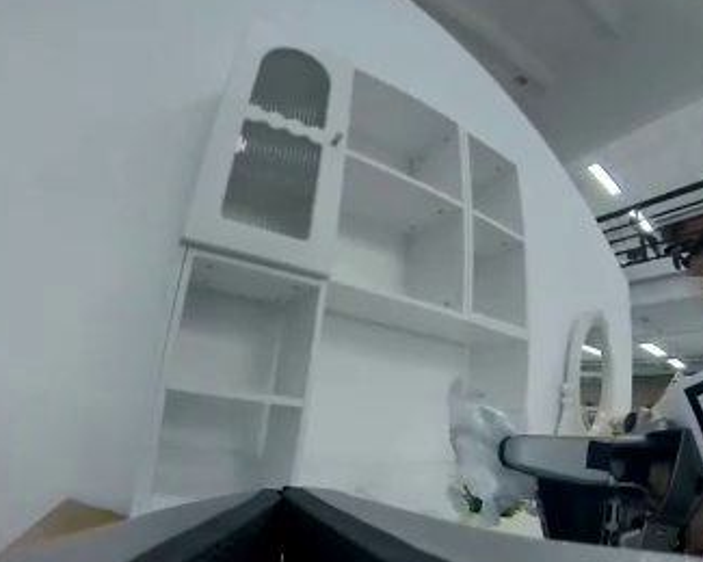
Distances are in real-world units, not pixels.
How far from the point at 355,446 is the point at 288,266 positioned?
22.97 inches

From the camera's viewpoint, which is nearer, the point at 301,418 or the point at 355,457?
the point at 301,418

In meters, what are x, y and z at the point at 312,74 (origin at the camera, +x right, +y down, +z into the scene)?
(-0.082, -0.539, 0.789)

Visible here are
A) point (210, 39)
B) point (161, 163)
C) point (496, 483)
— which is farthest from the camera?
point (210, 39)

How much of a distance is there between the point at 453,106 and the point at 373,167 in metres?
1.006

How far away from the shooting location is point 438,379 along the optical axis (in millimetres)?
1084

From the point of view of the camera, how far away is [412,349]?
105.6cm

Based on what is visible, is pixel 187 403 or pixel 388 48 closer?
pixel 187 403

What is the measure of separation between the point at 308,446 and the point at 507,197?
1.085 m

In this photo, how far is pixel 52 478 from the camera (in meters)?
0.474

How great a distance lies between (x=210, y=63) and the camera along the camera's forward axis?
3.120 feet

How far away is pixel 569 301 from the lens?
1.690 meters

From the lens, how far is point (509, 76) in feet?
14.660

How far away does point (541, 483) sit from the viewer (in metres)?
0.210

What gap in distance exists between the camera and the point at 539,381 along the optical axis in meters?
1.396

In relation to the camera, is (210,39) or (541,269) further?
(541,269)

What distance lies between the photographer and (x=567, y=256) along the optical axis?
5.859 feet

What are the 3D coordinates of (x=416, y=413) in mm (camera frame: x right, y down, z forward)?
(220, 424, 1013)

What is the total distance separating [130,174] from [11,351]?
559 mm

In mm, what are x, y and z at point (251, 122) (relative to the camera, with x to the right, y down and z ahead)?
(-205, -355, 668)

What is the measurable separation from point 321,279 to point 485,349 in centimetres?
72.9

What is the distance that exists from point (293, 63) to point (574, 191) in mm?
2103

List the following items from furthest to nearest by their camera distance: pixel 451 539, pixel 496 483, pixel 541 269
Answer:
pixel 541 269
pixel 496 483
pixel 451 539
